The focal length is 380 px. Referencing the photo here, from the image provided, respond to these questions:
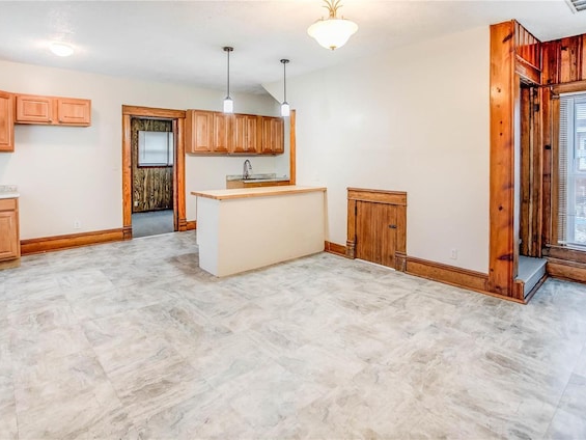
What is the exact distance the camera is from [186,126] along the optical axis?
6.91m

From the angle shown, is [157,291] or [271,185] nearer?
[157,291]

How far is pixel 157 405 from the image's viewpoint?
6.84ft

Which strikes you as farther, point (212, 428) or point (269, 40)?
point (269, 40)

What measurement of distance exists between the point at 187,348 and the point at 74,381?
74cm

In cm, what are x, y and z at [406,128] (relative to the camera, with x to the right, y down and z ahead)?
(135, -110, 455)

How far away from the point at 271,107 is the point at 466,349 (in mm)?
6483

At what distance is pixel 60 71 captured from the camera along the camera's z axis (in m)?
5.44

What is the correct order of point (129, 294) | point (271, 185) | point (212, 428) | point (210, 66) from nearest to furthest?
point (212, 428) → point (129, 294) → point (210, 66) → point (271, 185)

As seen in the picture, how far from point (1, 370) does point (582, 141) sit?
5.76 m

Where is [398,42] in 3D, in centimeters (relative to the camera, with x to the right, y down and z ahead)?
(119, -201, 430)

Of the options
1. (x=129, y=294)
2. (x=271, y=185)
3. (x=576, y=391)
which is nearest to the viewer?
(x=576, y=391)

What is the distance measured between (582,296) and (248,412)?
12.1 feet

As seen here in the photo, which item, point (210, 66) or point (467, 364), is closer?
point (467, 364)

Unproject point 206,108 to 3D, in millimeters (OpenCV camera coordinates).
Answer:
(-1652, -2135, 7126)

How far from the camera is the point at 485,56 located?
382cm

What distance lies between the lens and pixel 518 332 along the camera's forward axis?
10.1ft

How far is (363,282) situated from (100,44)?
162 inches

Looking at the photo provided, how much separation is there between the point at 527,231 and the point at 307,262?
107 inches

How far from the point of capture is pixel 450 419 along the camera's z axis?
2.02m

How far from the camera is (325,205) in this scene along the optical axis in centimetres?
568

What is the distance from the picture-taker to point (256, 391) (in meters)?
2.23

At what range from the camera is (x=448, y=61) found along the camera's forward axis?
4106 mm
